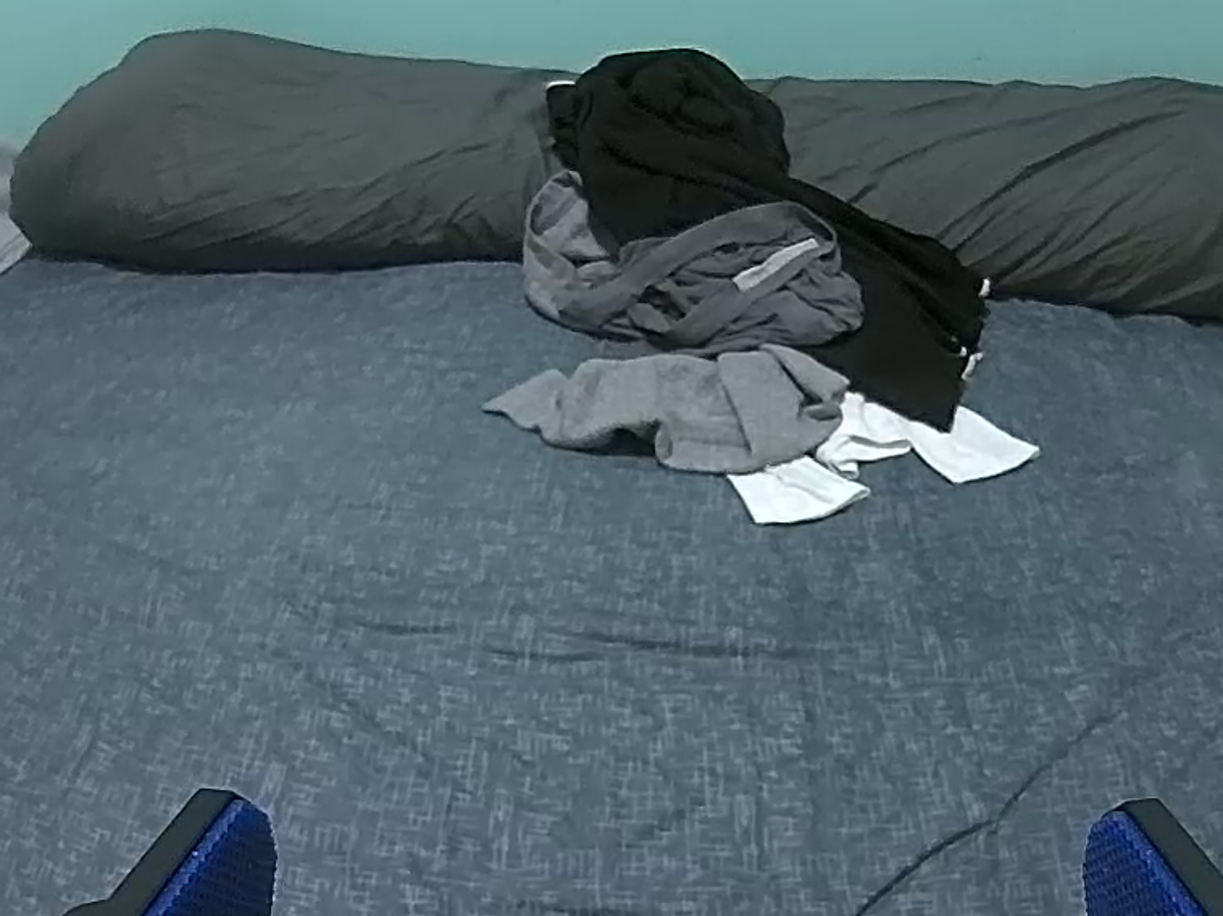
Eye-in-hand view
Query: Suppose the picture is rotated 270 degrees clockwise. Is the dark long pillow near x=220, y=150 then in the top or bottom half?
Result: bottom
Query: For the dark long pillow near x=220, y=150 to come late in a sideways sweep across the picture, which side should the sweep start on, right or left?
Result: right
